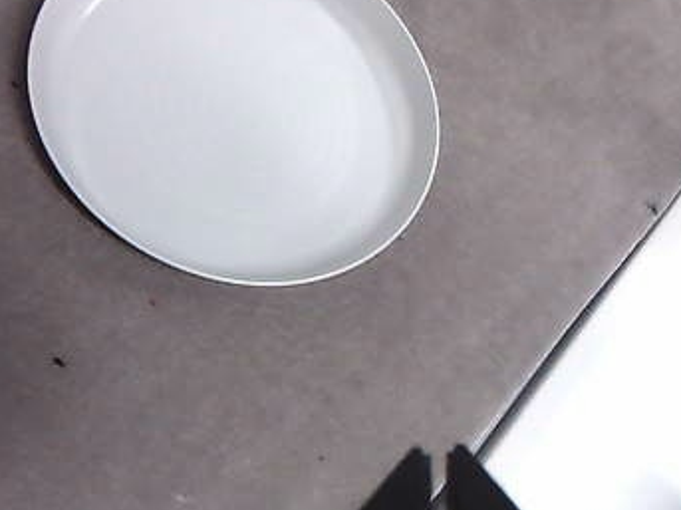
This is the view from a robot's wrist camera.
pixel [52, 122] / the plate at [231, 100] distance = 8.0cm
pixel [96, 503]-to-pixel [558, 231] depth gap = 11.2cm
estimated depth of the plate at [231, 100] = 43.1cm
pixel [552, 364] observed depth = 44.5cm
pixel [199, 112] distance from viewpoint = 42.4cm
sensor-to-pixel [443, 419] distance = 41.5cm
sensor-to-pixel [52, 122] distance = 39.5cm
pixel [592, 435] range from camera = 43.7cm
